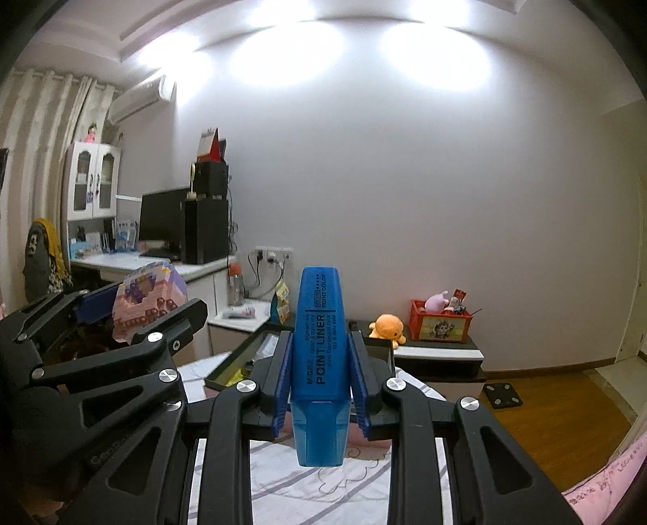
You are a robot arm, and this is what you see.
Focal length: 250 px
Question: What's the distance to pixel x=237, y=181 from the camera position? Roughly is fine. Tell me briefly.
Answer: 1.4 metres.

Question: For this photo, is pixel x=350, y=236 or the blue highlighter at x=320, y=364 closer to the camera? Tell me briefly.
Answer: The nearer one is the blue highlighter at x=320, y=364.

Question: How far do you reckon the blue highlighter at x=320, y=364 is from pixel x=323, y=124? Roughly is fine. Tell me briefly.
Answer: Estimated: 1.5 metres.

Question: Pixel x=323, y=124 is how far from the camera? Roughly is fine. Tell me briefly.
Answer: Looks like 1.3 metres.

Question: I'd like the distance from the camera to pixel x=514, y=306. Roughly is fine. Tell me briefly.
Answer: It's 1.3 metres away.

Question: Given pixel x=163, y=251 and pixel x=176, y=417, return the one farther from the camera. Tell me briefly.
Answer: Probably pixel x=163, y=251.

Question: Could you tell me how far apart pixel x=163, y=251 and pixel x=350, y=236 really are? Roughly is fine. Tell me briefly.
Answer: Around 1.3 metres, point to point.

